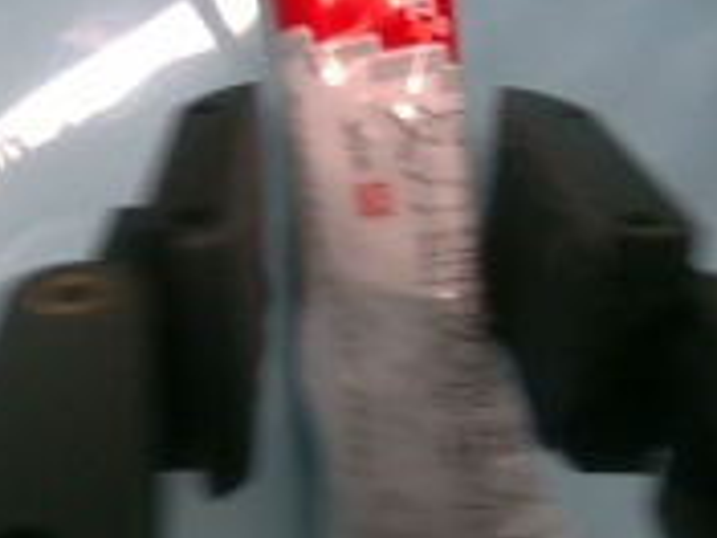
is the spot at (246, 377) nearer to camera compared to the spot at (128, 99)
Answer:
yes
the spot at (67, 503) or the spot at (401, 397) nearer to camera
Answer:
The nearer one is the spot at (67, 503).
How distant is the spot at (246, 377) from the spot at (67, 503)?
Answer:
Around 1.1 inches, point to point.
